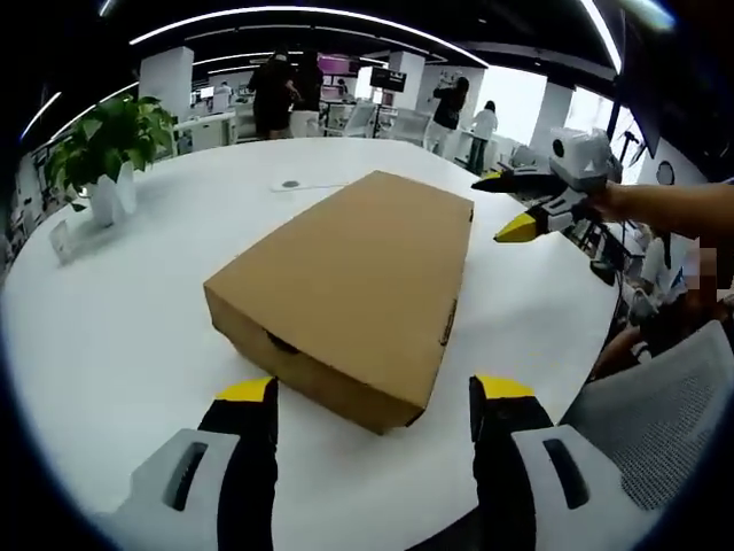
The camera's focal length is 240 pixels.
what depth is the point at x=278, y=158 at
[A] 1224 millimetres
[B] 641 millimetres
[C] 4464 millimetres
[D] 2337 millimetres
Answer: B
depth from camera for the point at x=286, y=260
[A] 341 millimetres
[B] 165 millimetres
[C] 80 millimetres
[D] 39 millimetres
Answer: B
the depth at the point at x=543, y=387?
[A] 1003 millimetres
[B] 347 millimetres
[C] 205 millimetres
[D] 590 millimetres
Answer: C
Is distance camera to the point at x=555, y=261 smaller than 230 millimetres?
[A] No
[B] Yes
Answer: A
